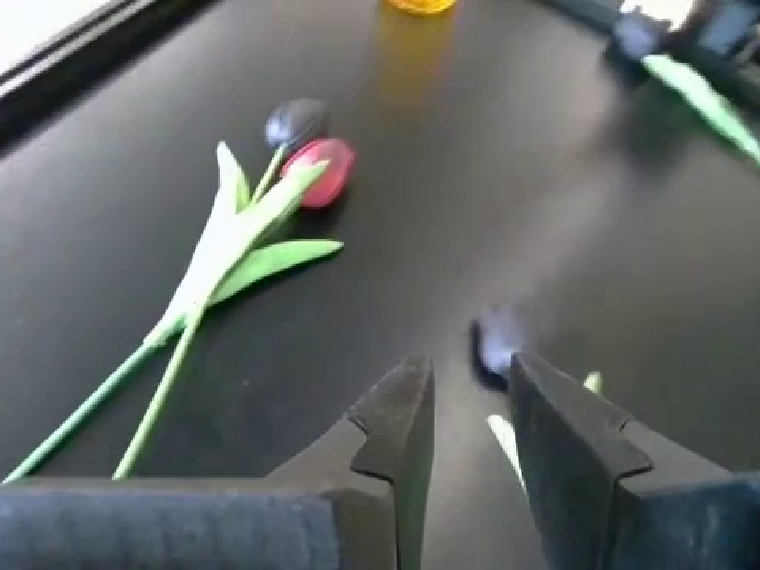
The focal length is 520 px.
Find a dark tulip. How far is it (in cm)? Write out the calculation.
Pixel: (298, 119)
Edge pixels: (266, 124), (326, 124)
Size in the image = 326 − 266 = 60 px
Actual size ≈ 3.7 cm
Depth = focal length × actual size ÷ size in the image = 520 × 3.7 ÷ 60 = 32.1 cm
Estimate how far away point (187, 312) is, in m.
0.272
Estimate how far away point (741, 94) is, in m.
0.448
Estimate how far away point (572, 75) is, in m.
0.423
